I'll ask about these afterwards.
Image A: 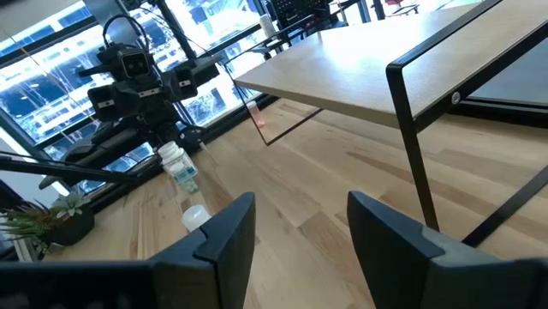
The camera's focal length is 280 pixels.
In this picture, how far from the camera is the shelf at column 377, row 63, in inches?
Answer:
10.4
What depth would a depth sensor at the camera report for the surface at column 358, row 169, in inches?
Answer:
15.4
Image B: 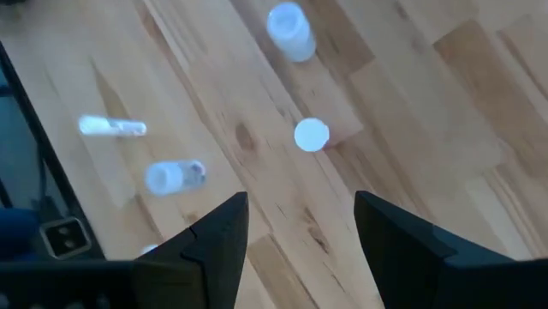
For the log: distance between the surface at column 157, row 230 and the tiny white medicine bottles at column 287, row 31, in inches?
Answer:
10.6
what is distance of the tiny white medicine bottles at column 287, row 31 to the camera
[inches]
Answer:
8.7
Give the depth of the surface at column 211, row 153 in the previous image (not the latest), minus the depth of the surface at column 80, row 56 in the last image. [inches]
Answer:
12.3
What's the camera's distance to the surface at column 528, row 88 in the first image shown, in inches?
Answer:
14.3
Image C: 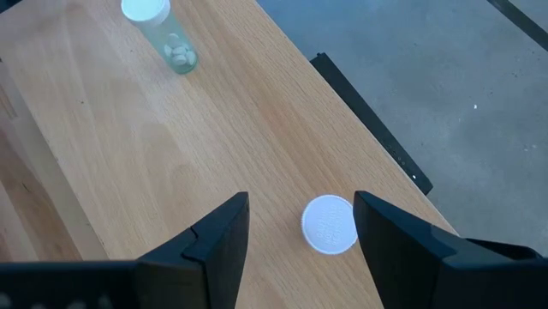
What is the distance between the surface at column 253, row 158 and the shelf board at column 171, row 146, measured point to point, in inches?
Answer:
2.4
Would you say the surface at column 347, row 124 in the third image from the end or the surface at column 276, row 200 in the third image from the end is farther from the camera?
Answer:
surface at column 347, row 124 in the third image from the end
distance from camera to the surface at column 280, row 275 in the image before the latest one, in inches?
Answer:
11.6
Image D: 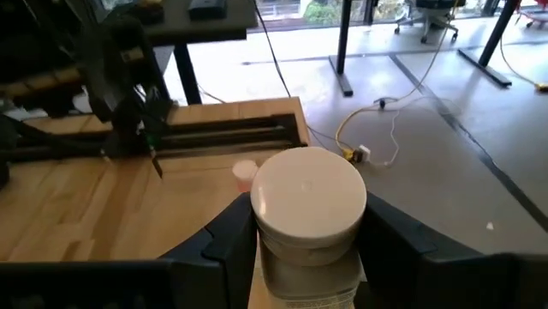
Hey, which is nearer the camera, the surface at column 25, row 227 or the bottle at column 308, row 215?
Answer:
bottle at column 308, row 215
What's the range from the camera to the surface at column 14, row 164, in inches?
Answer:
24.4
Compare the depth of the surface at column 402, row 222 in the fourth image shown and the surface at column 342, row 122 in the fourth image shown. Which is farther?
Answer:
surface at column 342, row 122 in the fourth image shown
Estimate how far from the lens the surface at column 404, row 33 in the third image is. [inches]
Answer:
50.7
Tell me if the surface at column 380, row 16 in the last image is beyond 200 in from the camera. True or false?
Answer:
False
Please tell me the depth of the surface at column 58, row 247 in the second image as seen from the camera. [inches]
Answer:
12.9
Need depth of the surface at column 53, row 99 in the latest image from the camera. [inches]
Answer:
8.7
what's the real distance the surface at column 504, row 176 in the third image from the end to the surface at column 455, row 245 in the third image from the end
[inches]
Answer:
9.1
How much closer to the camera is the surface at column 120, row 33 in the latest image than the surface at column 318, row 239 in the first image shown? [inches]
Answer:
2.3
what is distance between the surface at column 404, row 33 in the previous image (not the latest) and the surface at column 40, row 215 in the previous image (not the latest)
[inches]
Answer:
56.8
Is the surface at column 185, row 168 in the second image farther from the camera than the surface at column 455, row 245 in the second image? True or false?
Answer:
True
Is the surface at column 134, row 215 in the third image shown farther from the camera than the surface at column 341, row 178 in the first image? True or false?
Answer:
False
